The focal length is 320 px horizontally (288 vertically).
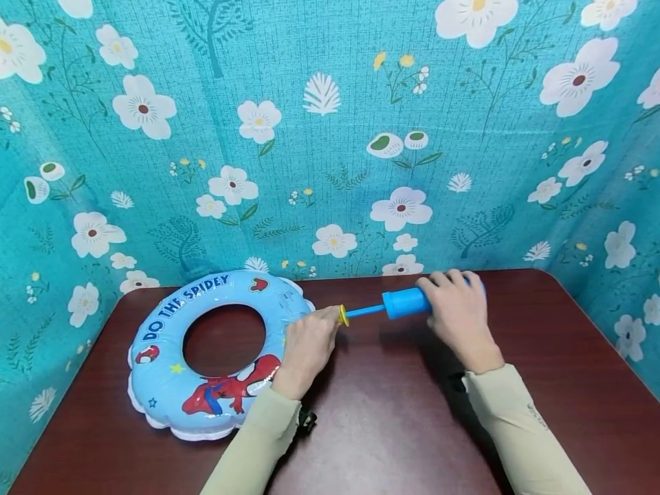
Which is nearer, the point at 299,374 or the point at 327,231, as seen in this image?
the point at 299,374

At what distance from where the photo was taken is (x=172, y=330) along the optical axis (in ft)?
1.964

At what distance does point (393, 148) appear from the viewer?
0.560 m

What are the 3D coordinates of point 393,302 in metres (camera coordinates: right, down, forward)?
(0.105, 0.102, 0.551)

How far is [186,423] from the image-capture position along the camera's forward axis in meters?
0.481

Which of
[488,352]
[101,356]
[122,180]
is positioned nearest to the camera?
[488,352]

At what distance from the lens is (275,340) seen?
0.579 meters

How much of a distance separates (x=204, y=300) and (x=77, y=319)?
0.759 ft

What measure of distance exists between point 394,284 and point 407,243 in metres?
0.136

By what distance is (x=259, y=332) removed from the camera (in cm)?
62.5

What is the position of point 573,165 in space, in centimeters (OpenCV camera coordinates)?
(41.7, -15.5, 59.0)

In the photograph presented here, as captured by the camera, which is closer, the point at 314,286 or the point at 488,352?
the point at 488,352

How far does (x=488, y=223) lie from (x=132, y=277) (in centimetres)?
80.0

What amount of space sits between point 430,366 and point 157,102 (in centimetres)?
66.8

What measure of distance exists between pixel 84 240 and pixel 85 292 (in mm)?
117

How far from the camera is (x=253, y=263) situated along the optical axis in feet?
2.430

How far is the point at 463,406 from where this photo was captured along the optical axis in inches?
21.32

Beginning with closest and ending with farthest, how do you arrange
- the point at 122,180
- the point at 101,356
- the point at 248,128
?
the point at 248,128 → the point at 122,180 → the point at 101,356

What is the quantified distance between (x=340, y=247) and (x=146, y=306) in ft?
1.652

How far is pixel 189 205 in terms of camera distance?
0.622 metres

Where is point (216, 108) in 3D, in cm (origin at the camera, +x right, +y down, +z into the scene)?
(-17.8, -24.1, 49.7)

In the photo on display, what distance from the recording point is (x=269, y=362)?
0.540 meters
